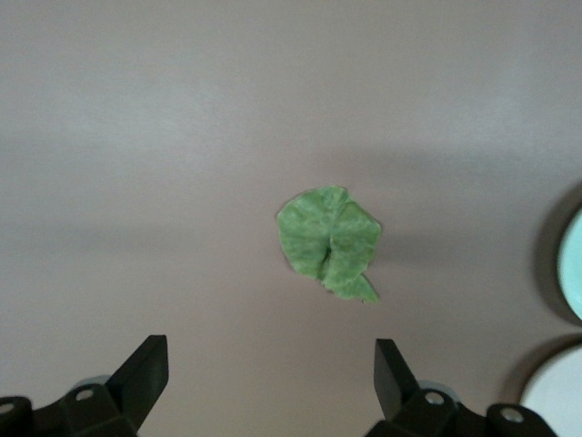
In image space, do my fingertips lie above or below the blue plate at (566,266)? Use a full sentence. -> In the picture, the fingertips are below the blue plate at (566,266).
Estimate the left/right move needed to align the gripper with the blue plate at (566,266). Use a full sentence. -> To line the gripper up with the blue plate at (566,266), it needs to move 0.314 m right.
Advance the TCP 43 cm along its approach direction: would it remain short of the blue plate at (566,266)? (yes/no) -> No.
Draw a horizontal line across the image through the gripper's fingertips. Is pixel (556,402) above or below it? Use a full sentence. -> Pixel (556,402) appears below the gripper's fingertips in the image.
